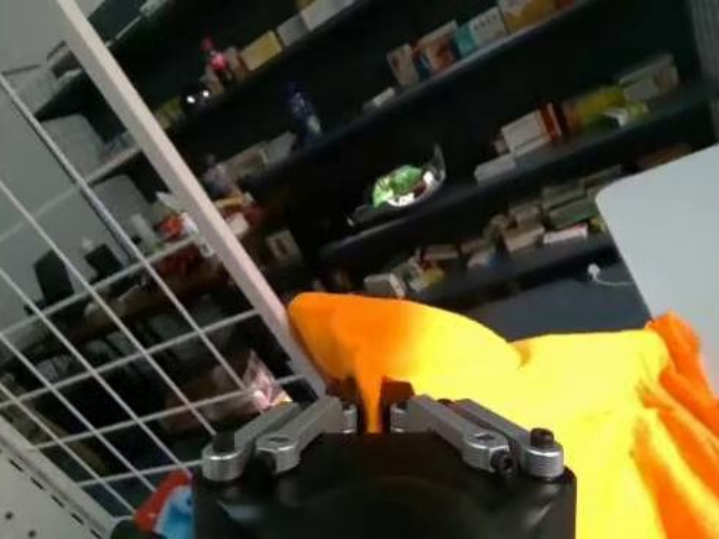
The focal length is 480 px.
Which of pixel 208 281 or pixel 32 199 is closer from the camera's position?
pixel 208 281

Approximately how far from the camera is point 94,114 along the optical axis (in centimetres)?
209.3

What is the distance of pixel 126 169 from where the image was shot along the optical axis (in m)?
2.178

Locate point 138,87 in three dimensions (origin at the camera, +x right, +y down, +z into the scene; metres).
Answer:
(-0.929, -0.764, 1.985)

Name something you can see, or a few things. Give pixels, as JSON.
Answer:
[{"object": "orange cloth", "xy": [560, 396]}]

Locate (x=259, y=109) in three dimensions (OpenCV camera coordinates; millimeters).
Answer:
(-402, -644, 1927)

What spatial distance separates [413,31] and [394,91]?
0.206 meters

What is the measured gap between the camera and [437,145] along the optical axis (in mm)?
1844

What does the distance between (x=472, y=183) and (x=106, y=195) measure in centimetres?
159.4

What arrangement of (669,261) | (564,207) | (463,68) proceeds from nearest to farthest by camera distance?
(669,261)
(463,68)
(564,207)

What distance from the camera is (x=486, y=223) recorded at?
1978 millimetres

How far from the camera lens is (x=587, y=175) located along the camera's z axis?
168.3 cm

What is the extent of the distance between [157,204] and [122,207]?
155mm

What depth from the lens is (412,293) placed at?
2.021 metres

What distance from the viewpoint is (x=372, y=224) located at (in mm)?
1799

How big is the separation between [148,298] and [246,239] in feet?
1.084

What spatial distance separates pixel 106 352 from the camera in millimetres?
2397

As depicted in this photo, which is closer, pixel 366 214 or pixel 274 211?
pixel 274 211
